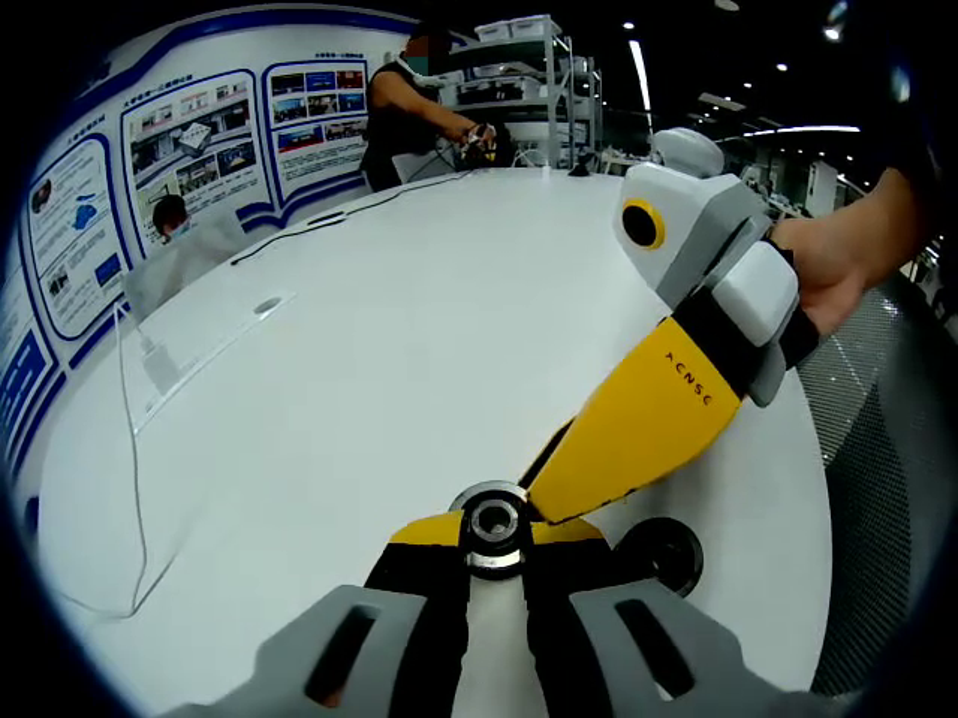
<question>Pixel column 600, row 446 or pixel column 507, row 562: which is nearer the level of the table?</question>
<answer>pixel column 507, row 562</answer>
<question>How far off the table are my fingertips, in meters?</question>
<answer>0.027 m</answer>
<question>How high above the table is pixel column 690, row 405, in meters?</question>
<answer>0.095 m</answer>
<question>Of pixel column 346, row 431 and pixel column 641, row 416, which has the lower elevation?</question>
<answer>pixel column 346, row 431</answer>
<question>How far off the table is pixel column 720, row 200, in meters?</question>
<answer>0.134 m</answer>
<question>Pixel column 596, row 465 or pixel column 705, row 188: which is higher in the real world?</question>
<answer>pixel column 705, row 188</answer>
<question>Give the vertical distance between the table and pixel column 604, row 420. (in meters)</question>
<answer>0.081 m</answer>
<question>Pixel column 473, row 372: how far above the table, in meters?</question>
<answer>0.000 m</answer>
